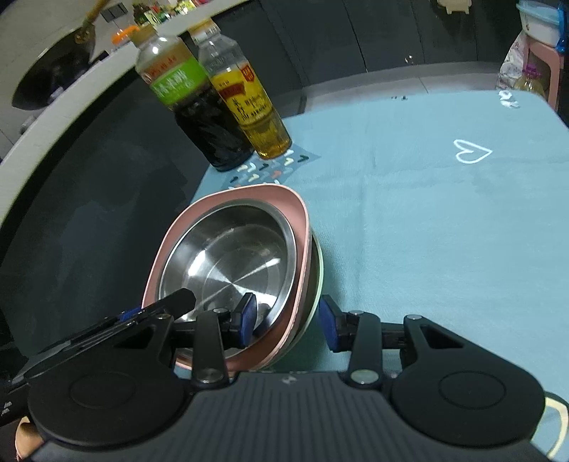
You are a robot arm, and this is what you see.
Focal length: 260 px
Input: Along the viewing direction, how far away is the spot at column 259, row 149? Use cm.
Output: It's about 35.6 cm away.
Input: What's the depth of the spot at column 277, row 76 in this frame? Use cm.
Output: It's roughly 104.0 cm from the lens.
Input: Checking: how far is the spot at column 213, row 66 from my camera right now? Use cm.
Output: Estimated at 24.9 cm.
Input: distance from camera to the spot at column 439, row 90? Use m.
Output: About 1.040 m from the camera.
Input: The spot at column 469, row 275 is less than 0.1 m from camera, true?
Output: no
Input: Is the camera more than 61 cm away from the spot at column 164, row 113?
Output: no
